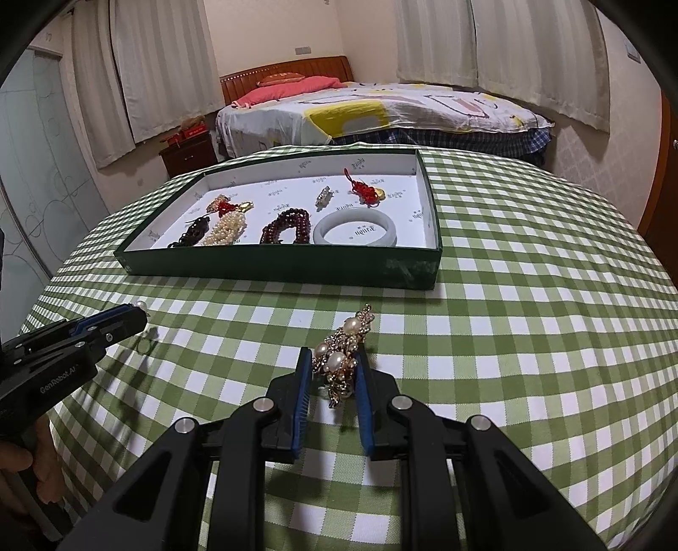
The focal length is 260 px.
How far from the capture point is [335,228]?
0.754ft

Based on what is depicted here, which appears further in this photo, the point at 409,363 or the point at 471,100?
the point at 471,100

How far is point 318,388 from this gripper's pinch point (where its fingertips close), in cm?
1.7

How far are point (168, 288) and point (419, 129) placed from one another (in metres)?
0.732

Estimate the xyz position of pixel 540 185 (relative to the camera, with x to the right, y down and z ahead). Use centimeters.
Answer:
(31.6, -15.8, 27.0)

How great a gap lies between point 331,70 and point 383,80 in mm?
624

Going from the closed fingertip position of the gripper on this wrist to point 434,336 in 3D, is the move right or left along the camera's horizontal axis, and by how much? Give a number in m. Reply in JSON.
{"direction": "right", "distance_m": 0.060}

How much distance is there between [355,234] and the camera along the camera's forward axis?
8.63 inches

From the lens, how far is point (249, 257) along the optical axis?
0.584ft

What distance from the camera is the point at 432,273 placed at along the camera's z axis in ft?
0.502

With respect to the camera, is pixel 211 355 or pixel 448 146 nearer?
pixel 211 355

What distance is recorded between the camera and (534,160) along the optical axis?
3.036ft

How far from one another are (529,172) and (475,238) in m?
0.288

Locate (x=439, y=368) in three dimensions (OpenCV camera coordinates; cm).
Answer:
(5.9, 4.2, 12.8)

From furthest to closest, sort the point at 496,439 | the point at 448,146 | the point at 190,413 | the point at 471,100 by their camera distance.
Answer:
the point at 471,100, the point at 448,146, the point at 190,413, the point at 496,439

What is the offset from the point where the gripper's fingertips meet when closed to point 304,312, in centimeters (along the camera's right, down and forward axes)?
(-1.8, -2.2, 4.1)

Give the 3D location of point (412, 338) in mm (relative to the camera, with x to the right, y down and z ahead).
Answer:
(48, 28, 144)

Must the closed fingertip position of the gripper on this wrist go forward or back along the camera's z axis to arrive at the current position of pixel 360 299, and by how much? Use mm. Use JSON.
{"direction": "forward", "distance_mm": 41}

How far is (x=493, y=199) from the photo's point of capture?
0.244 metres

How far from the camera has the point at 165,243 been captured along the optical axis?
27.4cm

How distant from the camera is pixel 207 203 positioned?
0.337 meters

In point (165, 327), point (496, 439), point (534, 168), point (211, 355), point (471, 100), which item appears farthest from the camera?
point (471, 100)

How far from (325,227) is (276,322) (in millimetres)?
100

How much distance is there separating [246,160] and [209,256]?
378 millimetres

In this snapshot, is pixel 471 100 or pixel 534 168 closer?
pixel 534 168

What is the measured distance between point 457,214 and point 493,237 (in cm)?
4.6

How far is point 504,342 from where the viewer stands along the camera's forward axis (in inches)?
5.08
